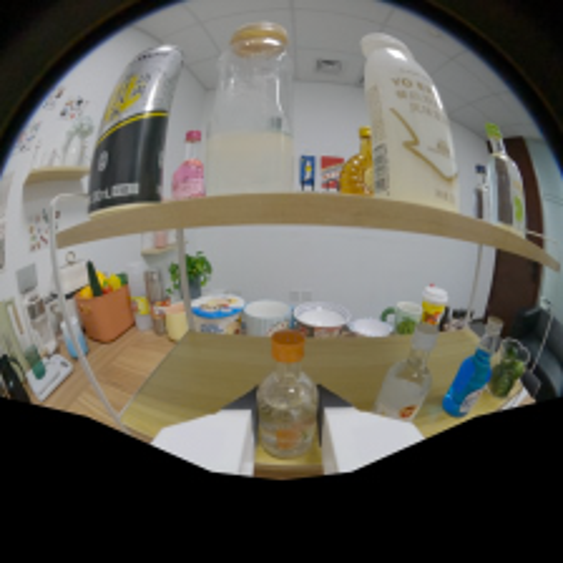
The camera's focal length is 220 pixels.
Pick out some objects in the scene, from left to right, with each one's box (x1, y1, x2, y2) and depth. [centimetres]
- orange basket: [75, 287, 133, 342], 47.4 cm
- green potted plant: [166, 251, 214, 299], 127.2 cm
- pink bottle: [171, 131, 206, 201], 18.9 cm
- white mug: [244, 299, 292, 337], 50.7 cm
- glass bottle with gold cap: [339, 126, 374, 196], 18.1 cm
- clear glass bottle: [372, 324, 437, 422], 11.7 cm

